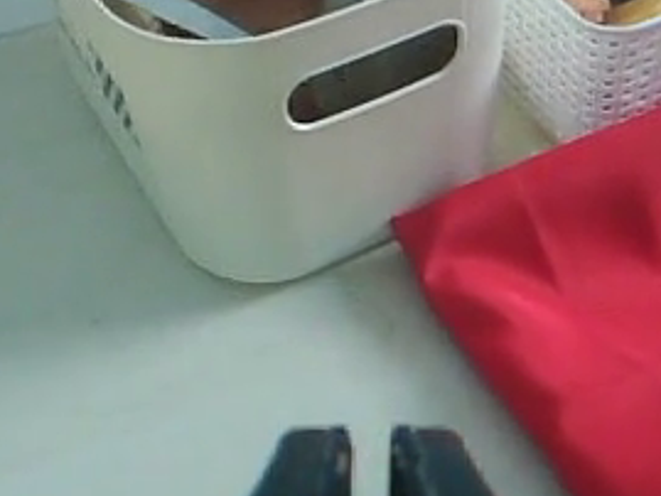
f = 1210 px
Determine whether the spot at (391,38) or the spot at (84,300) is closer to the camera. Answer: the spot at (391,38)
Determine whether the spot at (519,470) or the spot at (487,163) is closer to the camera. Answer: the spot at (519,470)
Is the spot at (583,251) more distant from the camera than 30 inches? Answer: no
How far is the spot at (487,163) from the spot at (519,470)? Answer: 6.6 inches
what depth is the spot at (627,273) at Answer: 20.0 inches
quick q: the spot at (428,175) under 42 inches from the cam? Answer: yes
